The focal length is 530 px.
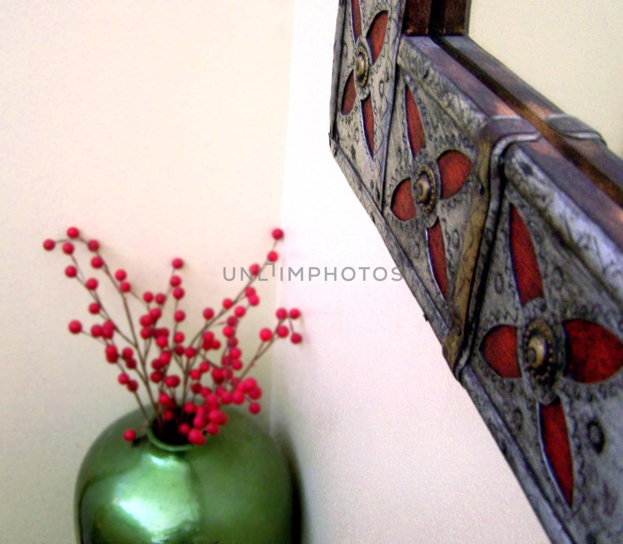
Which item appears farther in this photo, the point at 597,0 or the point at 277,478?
the point at 277,478

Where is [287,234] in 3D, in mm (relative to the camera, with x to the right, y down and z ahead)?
(-41, -62, 895)

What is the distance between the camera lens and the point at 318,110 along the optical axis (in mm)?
702

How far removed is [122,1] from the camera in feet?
2.36

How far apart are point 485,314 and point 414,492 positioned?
345 millimetres

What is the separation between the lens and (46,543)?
3.05 ft

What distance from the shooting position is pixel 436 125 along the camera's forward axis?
0.85 feet

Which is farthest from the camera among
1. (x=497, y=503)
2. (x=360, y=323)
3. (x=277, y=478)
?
(x=277, y=478)

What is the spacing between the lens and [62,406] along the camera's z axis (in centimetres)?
88

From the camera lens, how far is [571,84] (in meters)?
0.34

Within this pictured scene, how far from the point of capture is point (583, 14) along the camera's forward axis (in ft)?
1.13

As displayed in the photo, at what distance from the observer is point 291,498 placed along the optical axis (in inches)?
31.1

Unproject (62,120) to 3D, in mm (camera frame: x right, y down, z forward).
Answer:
(-348, -211, 746)

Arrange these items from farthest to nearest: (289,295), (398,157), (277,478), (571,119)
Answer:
(289,295) → (277,478) → (398,157) → (571,119)

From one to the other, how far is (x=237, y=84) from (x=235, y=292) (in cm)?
35

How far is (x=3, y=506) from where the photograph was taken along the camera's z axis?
88cm

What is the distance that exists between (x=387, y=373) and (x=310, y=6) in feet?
1.63

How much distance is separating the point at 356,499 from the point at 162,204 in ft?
1.69

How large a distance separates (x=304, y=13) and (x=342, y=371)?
50 cm

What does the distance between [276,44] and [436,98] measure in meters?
0.63

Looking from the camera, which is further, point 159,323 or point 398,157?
point 159,323

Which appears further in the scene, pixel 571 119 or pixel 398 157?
pixel 398 157

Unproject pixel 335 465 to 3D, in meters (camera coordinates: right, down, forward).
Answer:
(0.03, 0.26, 0.71)
